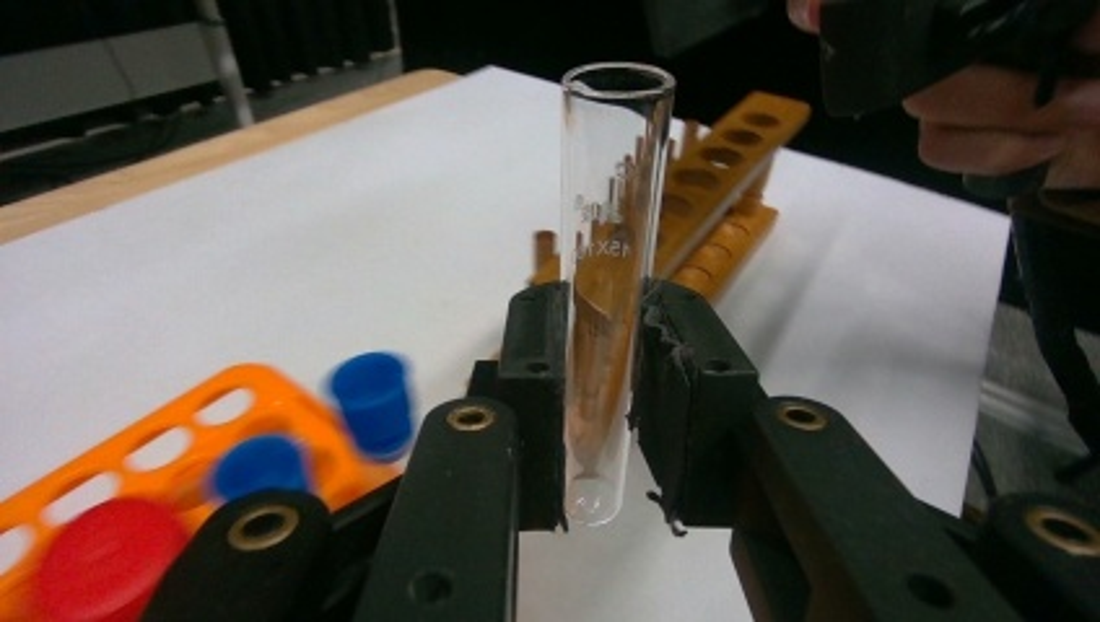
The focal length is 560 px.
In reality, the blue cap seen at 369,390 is 1.3 cm wide.
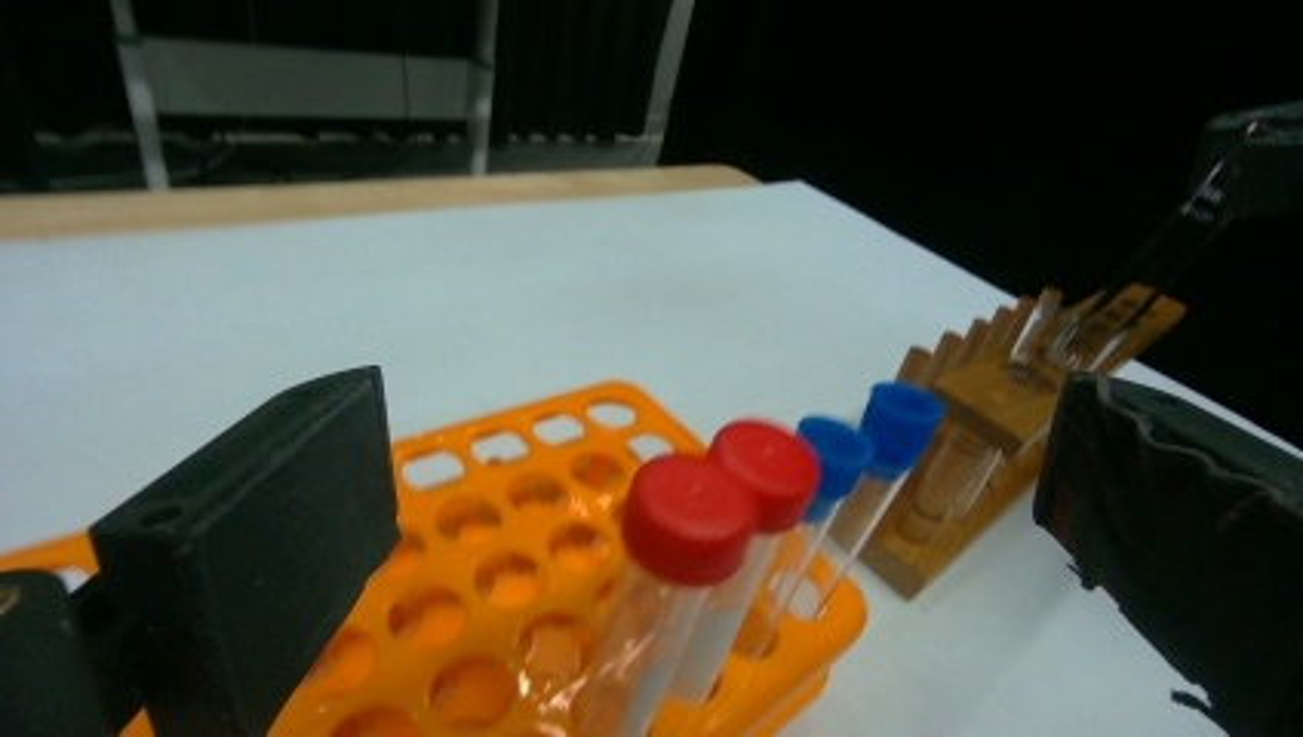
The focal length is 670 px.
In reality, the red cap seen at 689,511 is 1.8 cm wide.
